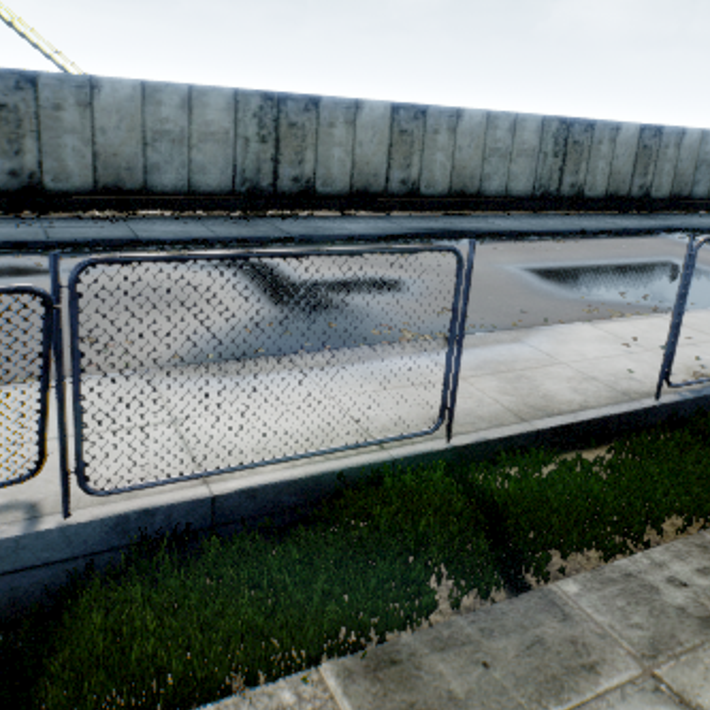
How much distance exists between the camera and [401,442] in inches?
291

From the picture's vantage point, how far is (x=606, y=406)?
864 cm

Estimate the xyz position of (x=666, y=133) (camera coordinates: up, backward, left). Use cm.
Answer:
(881, -2579, -1230)

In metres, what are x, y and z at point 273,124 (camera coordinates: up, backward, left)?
(6.56, -18.81, 2.25)

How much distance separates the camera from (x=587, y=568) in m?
5.92

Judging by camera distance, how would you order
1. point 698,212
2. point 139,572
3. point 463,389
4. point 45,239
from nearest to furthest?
point 139,572
point 463,389
point 45,239
point 698,212

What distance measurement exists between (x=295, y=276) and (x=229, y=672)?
10282mm

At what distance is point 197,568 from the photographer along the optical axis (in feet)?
18.7

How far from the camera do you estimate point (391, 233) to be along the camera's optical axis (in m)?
18.4

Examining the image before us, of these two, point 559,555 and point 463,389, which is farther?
point 463,389

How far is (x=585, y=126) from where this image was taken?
78.2 ft

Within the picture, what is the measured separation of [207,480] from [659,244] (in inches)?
750

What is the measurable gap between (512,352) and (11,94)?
43.7ft

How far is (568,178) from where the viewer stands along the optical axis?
2434 centimetres

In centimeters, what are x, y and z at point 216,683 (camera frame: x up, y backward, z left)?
(-204, -454, 86)

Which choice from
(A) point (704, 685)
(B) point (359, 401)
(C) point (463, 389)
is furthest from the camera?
(C) point (463, 389)

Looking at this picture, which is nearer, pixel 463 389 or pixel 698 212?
pixel 463 389

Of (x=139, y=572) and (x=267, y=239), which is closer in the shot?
(x=139, y=572)

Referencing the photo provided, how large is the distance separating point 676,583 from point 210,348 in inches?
266

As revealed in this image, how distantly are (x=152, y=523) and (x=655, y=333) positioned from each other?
29.8 ft

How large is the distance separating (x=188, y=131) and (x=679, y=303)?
45.3ft

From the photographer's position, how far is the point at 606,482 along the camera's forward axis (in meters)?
7.10

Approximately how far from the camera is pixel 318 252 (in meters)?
5.92
